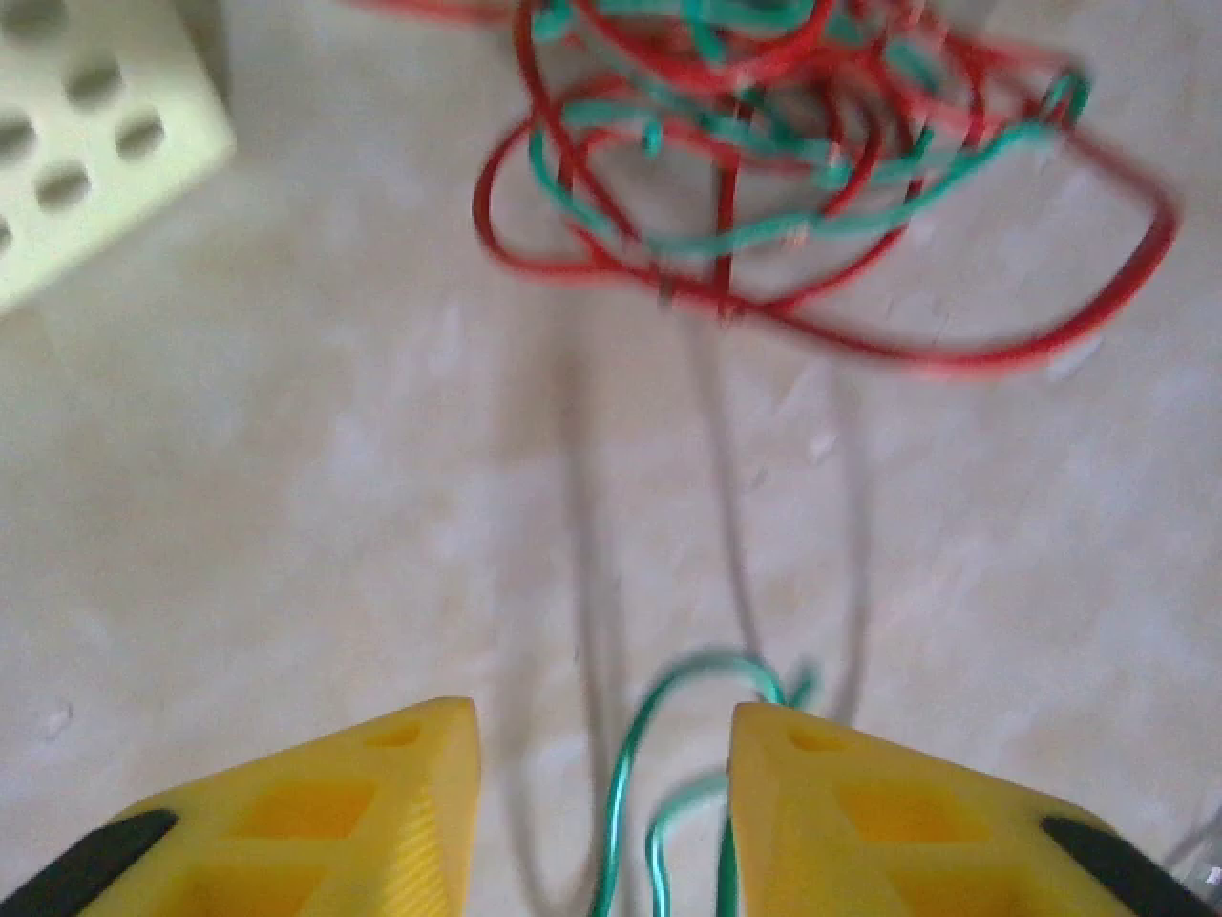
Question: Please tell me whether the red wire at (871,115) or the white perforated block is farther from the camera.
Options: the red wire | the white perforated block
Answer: the red wire

